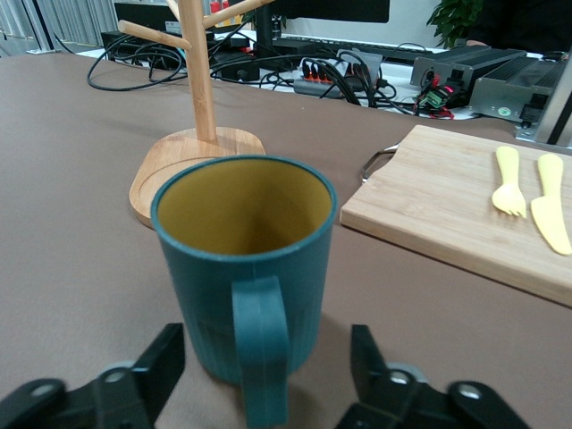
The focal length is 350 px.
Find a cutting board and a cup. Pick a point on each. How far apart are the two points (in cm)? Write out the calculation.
Cutting board: at (425, 203), depth ~ 30.2 cm
Cup: at (243, 222), depth ~ 20.8 cm
Difference in the image plane ~ 14.8 cm
Depth difference = 30.2 - 20.8 = 9.4 cm
Distance = sqrt(difference in the image plane**2 + depth difference**2) = sqrt(14.8**2 + 9.4**2) = 17.5 cm
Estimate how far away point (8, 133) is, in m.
0.47
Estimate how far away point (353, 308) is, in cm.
22.8
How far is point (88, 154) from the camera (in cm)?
41.7
